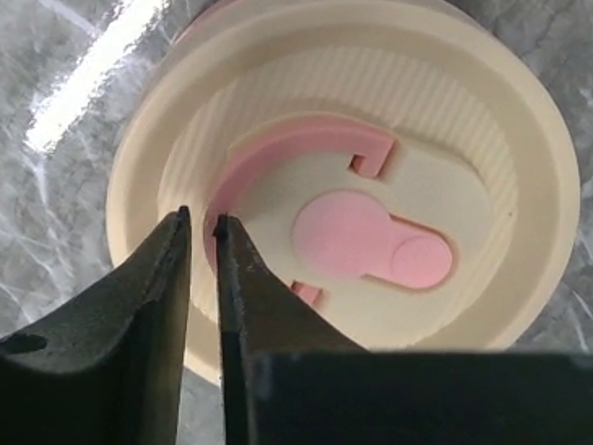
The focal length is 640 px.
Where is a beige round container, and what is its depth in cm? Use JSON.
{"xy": [387, 151], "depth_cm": 14.9}
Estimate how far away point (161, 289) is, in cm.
9.9
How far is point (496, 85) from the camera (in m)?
0.14
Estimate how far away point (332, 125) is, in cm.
14.8
